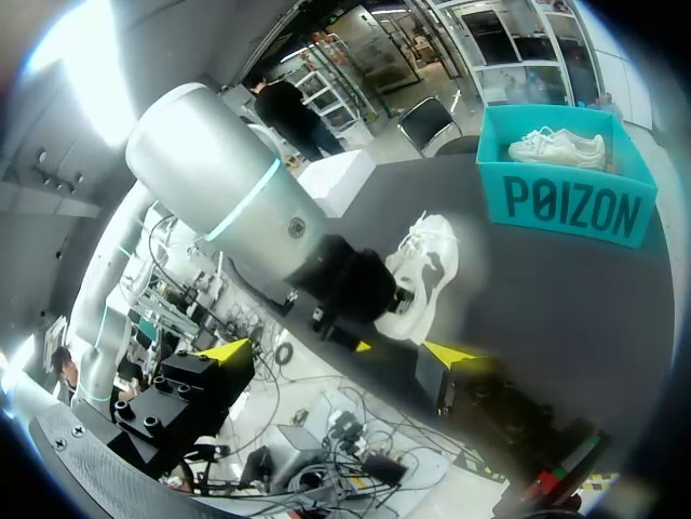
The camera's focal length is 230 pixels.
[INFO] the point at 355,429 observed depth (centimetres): 88
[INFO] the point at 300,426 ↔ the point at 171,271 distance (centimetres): 389
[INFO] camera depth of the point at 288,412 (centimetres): 132
